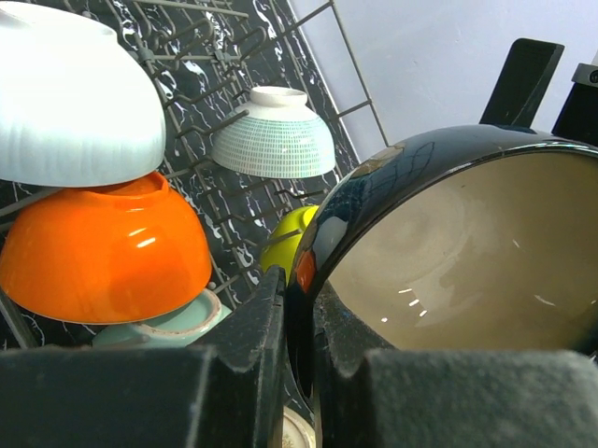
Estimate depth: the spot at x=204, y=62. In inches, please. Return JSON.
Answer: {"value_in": 19.2}
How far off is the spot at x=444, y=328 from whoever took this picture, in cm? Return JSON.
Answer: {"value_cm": 17.0}
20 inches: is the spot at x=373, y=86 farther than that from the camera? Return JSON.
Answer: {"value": true}
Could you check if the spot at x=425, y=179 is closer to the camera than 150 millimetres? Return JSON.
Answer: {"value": true}
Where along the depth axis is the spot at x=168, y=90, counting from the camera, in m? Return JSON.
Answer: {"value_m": 0.431}
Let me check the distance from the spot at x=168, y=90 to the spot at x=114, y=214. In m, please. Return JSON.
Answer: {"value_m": 0.264}
